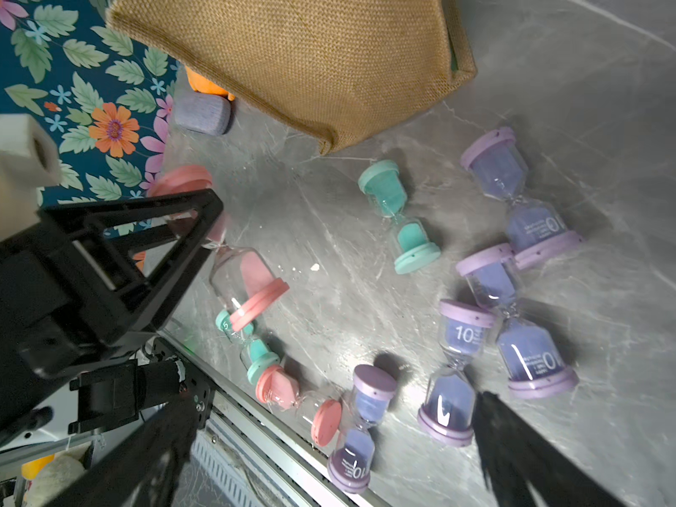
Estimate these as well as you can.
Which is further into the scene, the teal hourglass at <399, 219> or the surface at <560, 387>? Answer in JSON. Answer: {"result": "teal hourglass at <399, 219>"}
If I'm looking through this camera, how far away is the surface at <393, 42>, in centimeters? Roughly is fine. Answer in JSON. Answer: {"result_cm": 22}
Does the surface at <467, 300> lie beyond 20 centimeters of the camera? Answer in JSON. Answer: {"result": true}
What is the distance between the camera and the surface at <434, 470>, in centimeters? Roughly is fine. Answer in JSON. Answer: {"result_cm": 27}
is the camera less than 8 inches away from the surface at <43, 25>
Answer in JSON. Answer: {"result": false}
